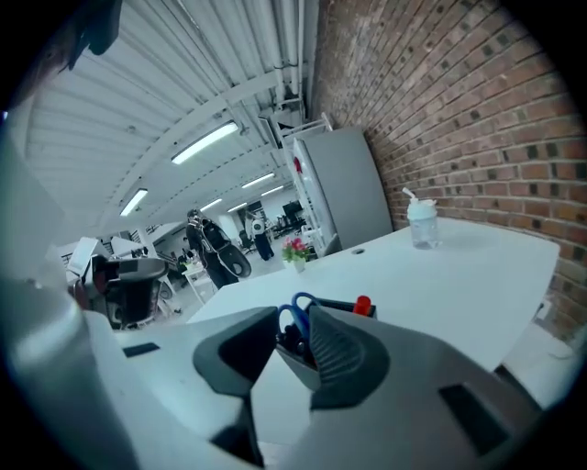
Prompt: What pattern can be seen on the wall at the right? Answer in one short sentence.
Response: The wall shows rows of reddish-brown bricks with some darker ones mixed in.

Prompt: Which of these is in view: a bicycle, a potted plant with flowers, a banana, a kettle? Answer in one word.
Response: Plant

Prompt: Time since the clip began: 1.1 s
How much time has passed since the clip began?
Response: 1.1 seconds

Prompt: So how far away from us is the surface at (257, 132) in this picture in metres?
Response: 2.5

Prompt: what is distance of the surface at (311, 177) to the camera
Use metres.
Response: 1.0

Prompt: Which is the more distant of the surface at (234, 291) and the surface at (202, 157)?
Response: surface at (202, 157)

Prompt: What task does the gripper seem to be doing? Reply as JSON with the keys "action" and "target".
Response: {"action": "reaching for or handling", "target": "a dark container with blue-handled scissors in it"}

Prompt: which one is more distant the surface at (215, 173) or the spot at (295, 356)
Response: surface at (215, 173)

